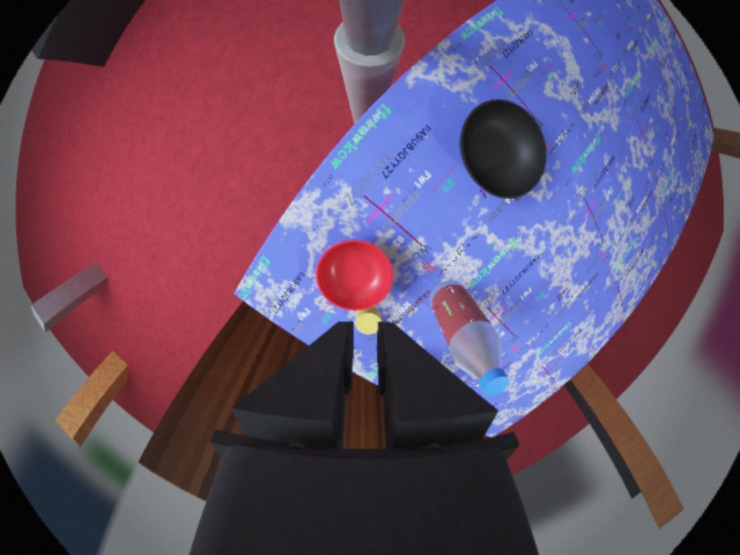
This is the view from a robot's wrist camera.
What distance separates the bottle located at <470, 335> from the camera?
around 261 millimeters
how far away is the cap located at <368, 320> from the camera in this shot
around 381 millimeters
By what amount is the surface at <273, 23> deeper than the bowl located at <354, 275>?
around 380 millimeters
